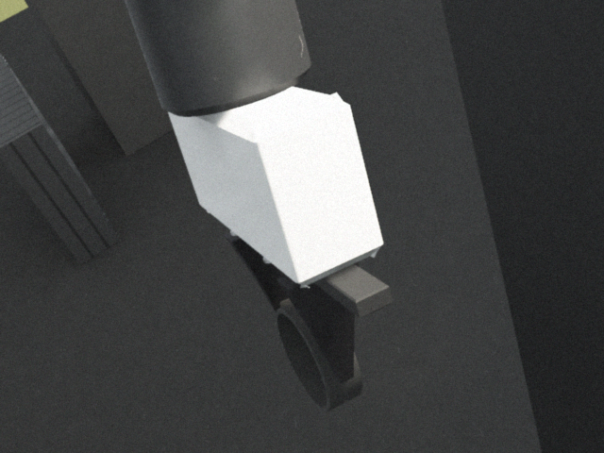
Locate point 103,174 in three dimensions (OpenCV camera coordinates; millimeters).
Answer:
(-697, -184, 2538)

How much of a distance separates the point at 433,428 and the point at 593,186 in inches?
39.31

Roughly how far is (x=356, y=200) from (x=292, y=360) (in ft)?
0.355

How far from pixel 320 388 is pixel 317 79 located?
2.311 metres

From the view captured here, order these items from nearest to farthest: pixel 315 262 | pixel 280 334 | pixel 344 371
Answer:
pixel 315 262 < pixel 344 371 < pixel 280 334

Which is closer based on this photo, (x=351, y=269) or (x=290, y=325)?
(x=351, y=269)

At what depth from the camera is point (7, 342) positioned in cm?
201.8

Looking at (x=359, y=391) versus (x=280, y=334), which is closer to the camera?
(x=359, y=391)

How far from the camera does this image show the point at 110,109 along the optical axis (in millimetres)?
2460

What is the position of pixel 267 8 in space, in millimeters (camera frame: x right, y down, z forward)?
(-10, -64, 211)

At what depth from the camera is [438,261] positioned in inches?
66.96

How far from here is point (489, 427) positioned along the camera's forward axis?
53.08 inches

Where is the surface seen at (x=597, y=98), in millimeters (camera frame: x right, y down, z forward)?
(173, -75, 424)

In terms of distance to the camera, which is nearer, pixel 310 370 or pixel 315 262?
pixel 315 262

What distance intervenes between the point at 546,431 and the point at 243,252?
66.5 centimetres

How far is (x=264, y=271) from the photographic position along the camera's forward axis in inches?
11.28

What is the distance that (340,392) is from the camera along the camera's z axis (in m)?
0.263

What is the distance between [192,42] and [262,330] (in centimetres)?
154.7

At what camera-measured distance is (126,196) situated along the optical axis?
237.5 centimetres

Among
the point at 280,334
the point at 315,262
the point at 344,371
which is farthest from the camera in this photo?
the point at 280,334

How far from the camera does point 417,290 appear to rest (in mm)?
1657

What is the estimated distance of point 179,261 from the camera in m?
2.027

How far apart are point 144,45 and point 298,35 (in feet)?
0.155
